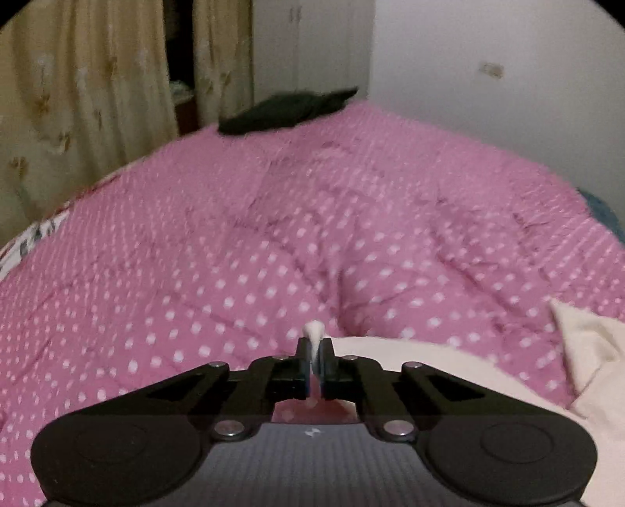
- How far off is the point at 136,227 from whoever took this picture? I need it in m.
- 0.499 meters.
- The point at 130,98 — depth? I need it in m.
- 1.125 meters.
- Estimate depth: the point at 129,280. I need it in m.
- 0.396 meters.
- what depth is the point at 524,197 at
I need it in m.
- 0.621 meters.
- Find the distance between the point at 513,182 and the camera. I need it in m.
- 0.689 meters.
